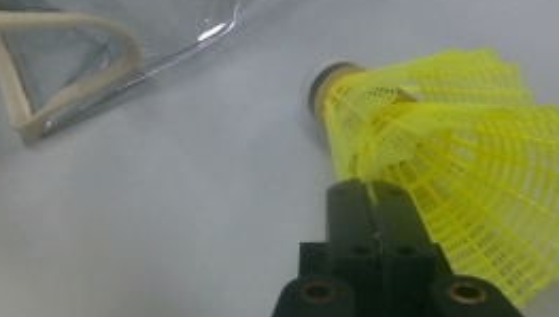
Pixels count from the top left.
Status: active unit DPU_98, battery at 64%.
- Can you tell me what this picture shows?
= A black gripper is positioned over a bright yellow shuttlecock on a pale surface, with a clear plastic item with beige edging at the upper left.
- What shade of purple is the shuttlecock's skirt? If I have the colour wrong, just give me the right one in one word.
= Yellow
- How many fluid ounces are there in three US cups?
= 24 fluid ounces
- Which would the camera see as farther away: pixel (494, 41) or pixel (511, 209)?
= pixel (494, 41)
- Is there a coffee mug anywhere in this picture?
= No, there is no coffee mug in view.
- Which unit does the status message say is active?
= The active unit is DPU_98.
